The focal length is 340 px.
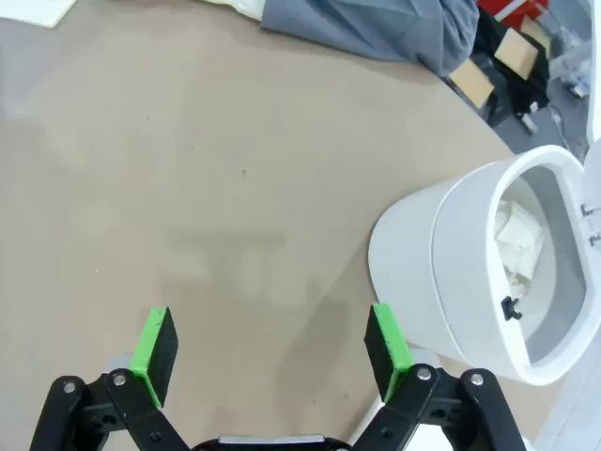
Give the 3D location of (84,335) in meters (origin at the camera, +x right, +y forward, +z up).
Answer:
(-0.164, 0.212, -0.077)

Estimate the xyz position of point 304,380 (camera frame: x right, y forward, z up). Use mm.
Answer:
(2, 249, -114)

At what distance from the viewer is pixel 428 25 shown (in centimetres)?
25.0

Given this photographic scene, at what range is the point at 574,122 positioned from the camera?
1648 millimetres

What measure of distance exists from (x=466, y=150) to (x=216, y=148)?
0.769 feet

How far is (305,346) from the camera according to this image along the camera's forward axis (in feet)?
0.82

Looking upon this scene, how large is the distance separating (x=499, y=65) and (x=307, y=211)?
111.1 centimetres

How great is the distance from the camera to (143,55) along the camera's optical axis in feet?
0.79

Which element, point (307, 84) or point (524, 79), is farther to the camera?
point (524, 79)

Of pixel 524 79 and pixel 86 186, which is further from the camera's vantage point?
pixel 524 79

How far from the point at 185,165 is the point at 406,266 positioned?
0.17 metres

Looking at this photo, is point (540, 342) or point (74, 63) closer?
point (540, 342)

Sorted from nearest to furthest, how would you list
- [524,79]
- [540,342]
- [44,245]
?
[540,342] → [44,245] → [524,79]

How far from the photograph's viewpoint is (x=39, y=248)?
0.686 feet

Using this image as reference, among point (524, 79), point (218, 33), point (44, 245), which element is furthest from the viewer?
point (524, 79)

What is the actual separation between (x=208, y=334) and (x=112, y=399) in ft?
0.52

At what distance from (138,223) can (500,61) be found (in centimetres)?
120.8

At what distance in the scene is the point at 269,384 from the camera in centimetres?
24.2

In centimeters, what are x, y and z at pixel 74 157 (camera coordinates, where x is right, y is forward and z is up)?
(-17.7, 22.1, 5.9)

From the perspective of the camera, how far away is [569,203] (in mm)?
177

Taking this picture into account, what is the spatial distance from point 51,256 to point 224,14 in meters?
0.25

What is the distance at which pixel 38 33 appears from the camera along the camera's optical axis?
21.4 centimetres

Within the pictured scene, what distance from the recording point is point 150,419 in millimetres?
72
